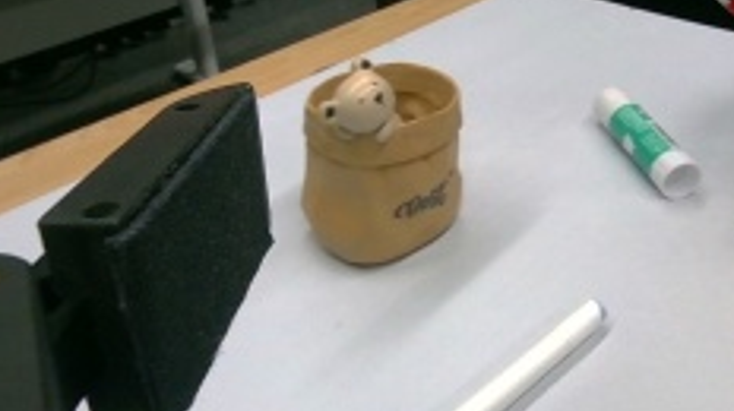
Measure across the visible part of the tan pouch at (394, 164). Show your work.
Actual size ≈ 7.3 cm
Edge pixels: (308, 164), (457, 164)
Size in pixels = 457 - 308 = 149 px
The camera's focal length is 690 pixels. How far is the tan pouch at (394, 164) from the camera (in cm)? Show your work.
Distance = focal length · actual size / size in pixels = 690 · 7.3 / 149 = 33.8 cm
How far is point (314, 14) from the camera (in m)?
2.40
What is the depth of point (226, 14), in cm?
242.2
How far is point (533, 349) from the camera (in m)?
0.29
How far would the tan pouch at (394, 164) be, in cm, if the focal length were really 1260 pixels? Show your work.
Distance = focal length · actual size / size in pixels = 1260 · 7.3 / 149 = 61.7 cm
